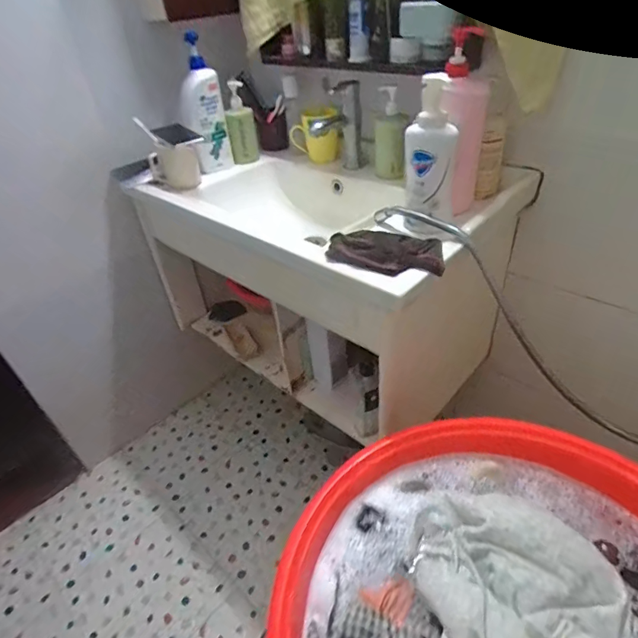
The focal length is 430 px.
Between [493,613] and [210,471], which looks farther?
[210,471]

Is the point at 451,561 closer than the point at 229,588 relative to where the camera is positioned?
Yes

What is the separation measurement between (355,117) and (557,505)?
32.85 inches

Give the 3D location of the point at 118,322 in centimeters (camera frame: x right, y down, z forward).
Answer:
(-67.6, 1.3, 143.9)

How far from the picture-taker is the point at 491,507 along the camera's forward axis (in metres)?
0.548

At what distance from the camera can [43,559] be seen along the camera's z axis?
1.098 meters

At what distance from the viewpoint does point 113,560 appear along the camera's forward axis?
1093 millimetres

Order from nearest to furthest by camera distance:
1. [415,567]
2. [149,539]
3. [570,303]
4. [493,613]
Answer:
[493,613] → [415,567] → [570,303] → [149,539]

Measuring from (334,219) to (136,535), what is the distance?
97.8cm

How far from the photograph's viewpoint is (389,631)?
0.477 m

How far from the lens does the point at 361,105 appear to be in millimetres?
939

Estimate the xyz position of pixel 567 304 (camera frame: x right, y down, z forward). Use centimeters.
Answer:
(57.3, -3.4, 98.7)

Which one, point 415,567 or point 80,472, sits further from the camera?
point 80,472

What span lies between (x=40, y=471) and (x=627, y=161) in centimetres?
167.5

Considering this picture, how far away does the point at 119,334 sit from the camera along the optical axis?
1.464 metres

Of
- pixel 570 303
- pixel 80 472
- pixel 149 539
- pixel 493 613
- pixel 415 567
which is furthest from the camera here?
pixel 80 472

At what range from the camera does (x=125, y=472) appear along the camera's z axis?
1.291m

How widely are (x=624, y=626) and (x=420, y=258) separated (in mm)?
492

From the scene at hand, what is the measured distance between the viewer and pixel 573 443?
61.0 cm

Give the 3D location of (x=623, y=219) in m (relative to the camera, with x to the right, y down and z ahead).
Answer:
(0.621, -0.203, 0.872)

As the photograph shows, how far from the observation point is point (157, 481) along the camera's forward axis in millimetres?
1263

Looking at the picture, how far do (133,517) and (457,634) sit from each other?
3.275 ft

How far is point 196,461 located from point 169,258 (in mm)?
622
